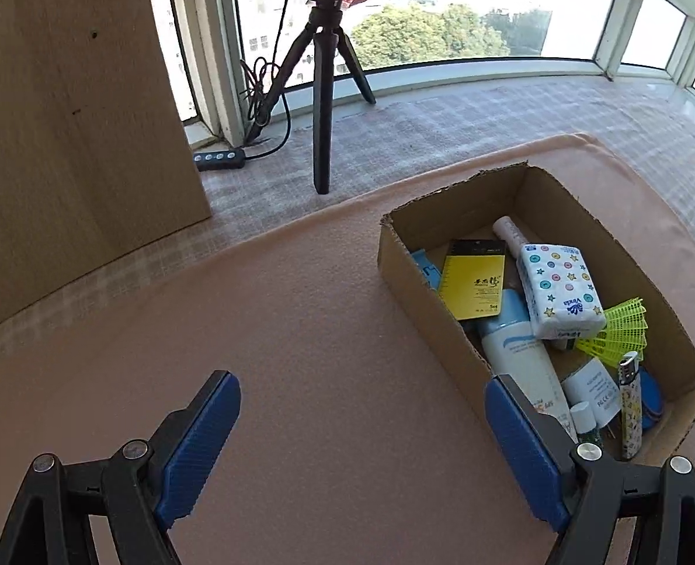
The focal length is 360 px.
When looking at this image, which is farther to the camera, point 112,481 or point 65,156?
point 65,156

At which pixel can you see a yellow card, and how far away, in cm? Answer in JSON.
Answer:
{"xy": [475, 283], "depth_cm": 25.9}

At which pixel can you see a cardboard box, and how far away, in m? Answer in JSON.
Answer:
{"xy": [419, 297], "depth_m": 0.235}

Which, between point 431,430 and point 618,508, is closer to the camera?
point 618,508

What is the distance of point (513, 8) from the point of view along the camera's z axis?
17.99 inches

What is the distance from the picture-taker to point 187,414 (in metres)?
0.086

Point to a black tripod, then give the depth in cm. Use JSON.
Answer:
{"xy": [323, 111], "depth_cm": 31.7}

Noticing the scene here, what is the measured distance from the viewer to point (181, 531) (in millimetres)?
184

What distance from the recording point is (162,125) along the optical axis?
255 mm

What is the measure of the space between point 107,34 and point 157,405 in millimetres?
289

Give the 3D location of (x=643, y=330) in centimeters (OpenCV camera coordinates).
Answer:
(21.3, 3.6, 19.3)

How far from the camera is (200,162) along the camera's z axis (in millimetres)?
374

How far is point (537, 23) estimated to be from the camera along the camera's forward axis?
496 millimetres

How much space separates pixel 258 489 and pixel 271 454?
0.089 ft

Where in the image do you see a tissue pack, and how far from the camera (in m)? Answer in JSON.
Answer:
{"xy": [559, 289], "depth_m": 0.221}

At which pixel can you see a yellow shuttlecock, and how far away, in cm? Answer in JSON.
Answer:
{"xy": [617, 327], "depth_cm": 21.0}

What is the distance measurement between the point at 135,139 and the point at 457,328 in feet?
0.952

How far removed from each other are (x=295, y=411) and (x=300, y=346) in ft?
0.162

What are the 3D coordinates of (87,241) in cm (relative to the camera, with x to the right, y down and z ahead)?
(-25.3, -3.8, 28.2)

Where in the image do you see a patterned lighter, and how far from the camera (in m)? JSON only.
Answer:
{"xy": [631, 406], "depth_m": 0.183}

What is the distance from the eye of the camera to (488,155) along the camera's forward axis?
1.272 feet

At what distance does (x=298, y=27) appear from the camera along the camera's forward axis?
0.322 metres

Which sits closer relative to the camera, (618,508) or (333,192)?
(618,508)
